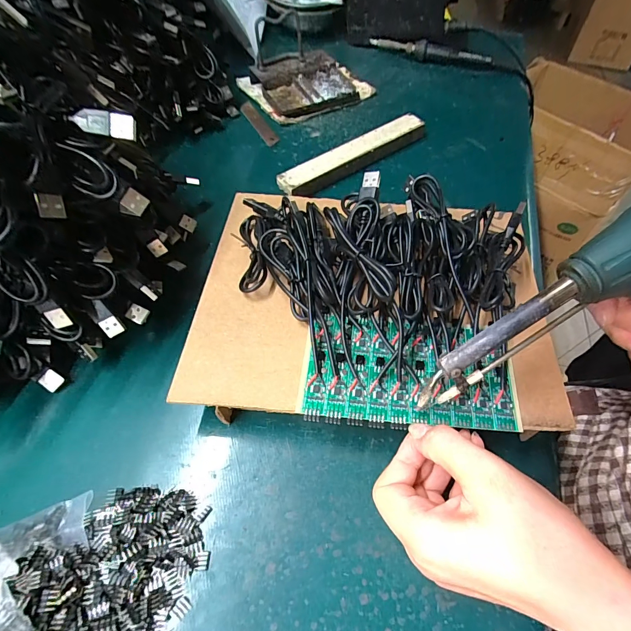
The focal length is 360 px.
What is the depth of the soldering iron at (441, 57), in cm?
53.3
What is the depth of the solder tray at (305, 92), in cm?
47.0
